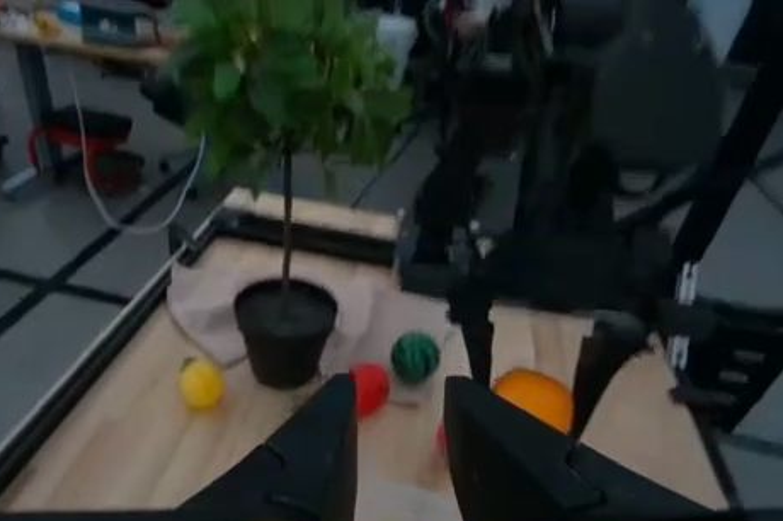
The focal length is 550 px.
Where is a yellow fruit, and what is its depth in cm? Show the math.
Position in the image: (200, 375)
Edge pixels: (201, 360), (201, 409)
Apparent span = 409 - 360 = 49 px
Real span ~ 5.5 cm
Distance from the camera = focal length * real span / apparent span = 550 * 5.5 / 49 = 61.7 cm
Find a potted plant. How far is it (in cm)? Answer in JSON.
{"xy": [283, 62], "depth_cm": 41.2}
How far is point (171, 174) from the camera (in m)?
3.01
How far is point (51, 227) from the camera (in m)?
2.47
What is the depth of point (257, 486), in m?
0.06
